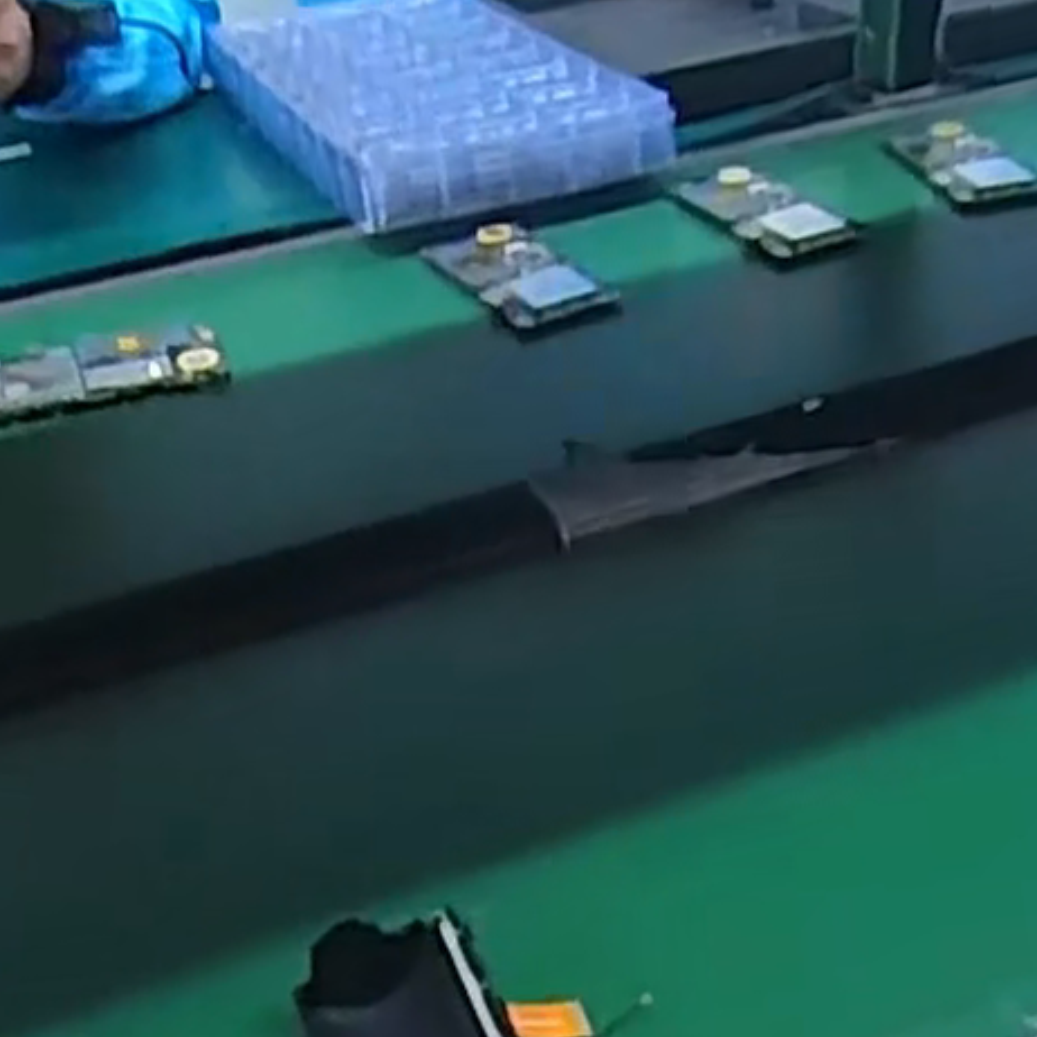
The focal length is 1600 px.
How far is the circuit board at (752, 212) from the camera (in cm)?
94.0
